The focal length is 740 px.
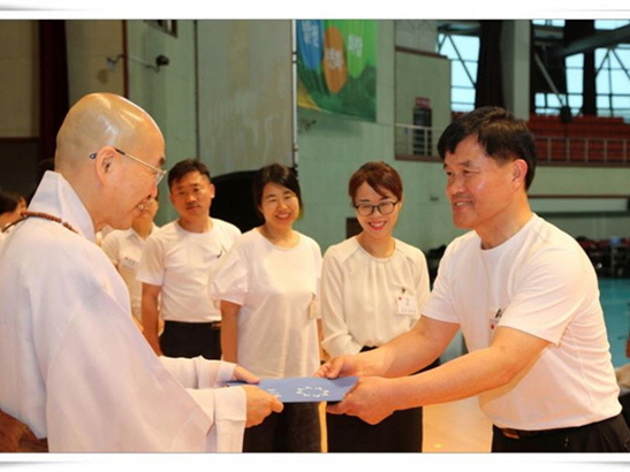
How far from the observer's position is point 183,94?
9048 millimetres

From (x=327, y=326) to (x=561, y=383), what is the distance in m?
1.42

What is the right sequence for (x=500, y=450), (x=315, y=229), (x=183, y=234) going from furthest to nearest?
(x=315, y=229) → (x=183, y=234) → (x=500, y=450)

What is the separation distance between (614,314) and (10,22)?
912 centimetres

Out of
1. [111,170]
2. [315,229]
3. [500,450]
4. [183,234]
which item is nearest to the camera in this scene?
[111,170]

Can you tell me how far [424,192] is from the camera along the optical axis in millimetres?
14660

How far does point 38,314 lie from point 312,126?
34.2ft

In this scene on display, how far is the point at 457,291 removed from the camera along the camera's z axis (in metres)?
2.35

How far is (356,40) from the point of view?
36.5ft

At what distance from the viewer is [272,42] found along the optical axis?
6.83 m

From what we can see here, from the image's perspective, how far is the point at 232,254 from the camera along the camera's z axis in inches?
143

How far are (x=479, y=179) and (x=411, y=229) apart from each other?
12.2m

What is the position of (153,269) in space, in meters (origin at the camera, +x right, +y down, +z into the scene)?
(-0.92, 0.19, 4.25)

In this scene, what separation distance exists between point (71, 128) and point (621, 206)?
57.4ft

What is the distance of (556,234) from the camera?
82.2 inches

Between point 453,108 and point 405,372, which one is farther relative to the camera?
point 453,108

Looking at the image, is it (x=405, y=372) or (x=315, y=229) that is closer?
(x=405, y=372)

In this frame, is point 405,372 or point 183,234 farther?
point 183,234

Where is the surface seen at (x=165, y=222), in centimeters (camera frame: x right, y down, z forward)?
(-170, -15, 842)

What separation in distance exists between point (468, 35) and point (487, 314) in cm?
1743

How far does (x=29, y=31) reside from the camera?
27.1 ft

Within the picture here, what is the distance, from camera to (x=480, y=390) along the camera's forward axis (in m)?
2.01

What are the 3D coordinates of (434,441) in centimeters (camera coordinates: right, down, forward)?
(78, 134, 482)
